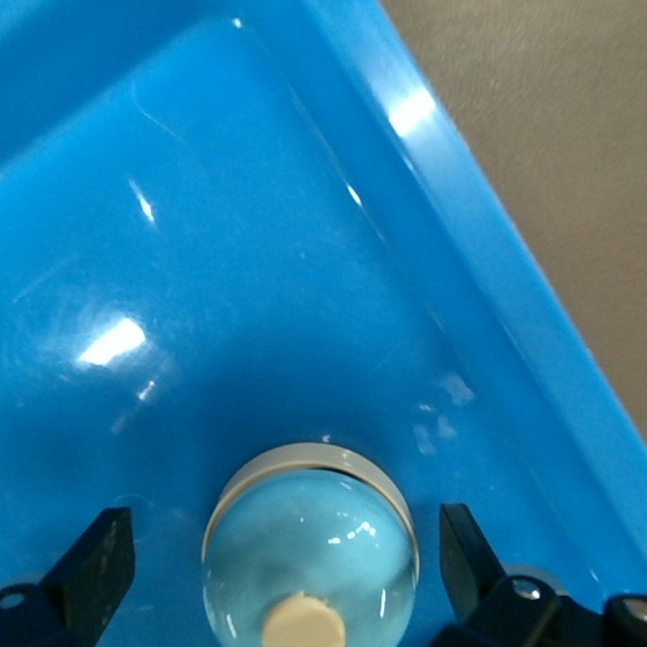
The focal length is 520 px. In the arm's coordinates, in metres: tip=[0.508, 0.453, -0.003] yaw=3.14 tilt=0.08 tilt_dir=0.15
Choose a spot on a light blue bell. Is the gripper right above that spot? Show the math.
Light blue bell: at (313, 553)
Where the gripper would land: (286, 515)
Error right in the picture ≈ 0.012 m
Error up in the picture ≈ 0.009 m (as if seen from straight overhead; perspective puts the point's pixel below the landing spot)
Picture right, in the arm's axes = (cos(yaw), sin(yaw)) = (cos(3.14), sin(3.14)) = (-1.000, 0.002)
Picture up, in the arm's axes = (-sin(yaw), cos(yaw)) = (-0.002, -1.000)
Move = error right × picture right + error up × picture up = 0.012 × (-1.000, 0.002) + 0.009 × (-0.002, -1.000) = (-0.012, -0.009) m
New position = tip + move = (0.508, 0.453) + (-0.012, -0.009) = (0.496, 0.444) m
Length of the move = √((-0.012)² + (-0.009)²) = 0.015 m
Lined up (within 0.02 m)? 0.015 < 0.02, so yes
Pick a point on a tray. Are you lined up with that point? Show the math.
Tray: at (494, 271)
Where the gripper would land: (286, 515)
Error right in the picture ≈ 0.055 m
Error up in the picture ≈ 0.076 m
Picture right, in the arm's axes = (cos(yaw), sin(yaw)) = (cos(3.14), sin(3.14)) = (-1.000, 0.002)
Picture up, in the arm's axes = (-sin(yaw), cos(yaw)) = (-0.002, -1.000)
Move = error right × picture right + error up × picture up = 0.055 × (-1.000, 0.002) + 0.076 × (-0.002, -1.000) = (-0.055, -0.076) m
New position = tip + move = (0.508, 0.453) + (-0.055, -0.076) = (0.453, 0.377) m
Length of the move = √((-0.055)² + (-0.076)²) = 0.094 m
Lined up (within 0.02 m)? 0.094 ≥ 0.02, so no
